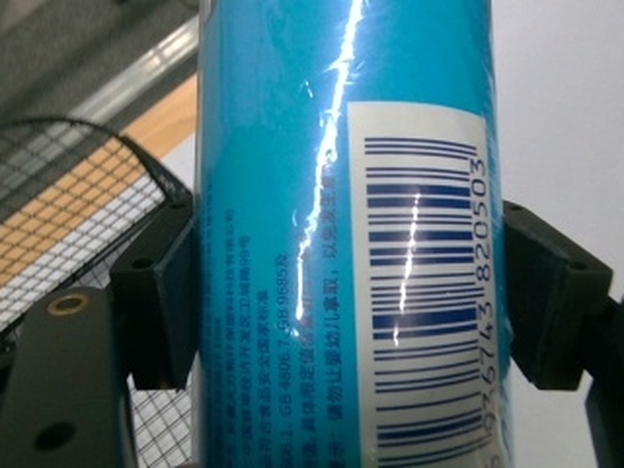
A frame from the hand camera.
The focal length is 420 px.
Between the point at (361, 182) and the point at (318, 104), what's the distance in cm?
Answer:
1.5 centimetres
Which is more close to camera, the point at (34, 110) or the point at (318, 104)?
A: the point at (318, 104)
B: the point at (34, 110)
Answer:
A
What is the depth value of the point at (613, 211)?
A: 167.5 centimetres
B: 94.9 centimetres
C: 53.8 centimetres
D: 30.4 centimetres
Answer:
D
